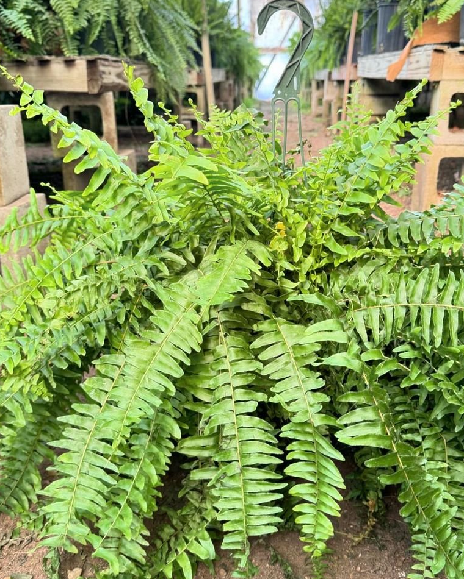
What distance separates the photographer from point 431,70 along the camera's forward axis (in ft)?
10.9

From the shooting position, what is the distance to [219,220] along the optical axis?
160 cm

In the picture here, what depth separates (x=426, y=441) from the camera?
4.34ft

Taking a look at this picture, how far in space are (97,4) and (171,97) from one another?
90 cm

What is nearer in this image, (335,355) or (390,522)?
(335,355)

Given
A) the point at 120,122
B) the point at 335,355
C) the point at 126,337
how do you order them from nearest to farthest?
the point at 335,355, the point at 126,337, the point at 120,122

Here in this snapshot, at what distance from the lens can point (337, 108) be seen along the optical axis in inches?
283

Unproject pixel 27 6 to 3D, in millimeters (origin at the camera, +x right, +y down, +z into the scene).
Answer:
(-1112, -1545, 3316)

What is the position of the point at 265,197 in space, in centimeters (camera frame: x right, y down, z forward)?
(8, -23, 149)

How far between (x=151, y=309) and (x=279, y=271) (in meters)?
0.33

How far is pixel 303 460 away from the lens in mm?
1195

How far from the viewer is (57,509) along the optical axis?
1.16 meters

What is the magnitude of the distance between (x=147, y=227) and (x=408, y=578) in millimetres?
1019

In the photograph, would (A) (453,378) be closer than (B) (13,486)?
Yes

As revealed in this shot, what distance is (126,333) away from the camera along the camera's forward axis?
56.5 inches

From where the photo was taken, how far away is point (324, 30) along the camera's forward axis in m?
7.47

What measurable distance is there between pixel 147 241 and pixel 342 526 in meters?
0.88

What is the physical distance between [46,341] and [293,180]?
78 centimetres

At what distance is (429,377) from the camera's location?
1291 mm

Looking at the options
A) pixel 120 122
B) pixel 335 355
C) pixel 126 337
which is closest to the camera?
pixel 335 355

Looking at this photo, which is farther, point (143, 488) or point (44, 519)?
point (44, 519)

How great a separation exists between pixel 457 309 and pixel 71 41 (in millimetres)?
3083

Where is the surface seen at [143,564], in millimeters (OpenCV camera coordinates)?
(-199, 626, 1402)
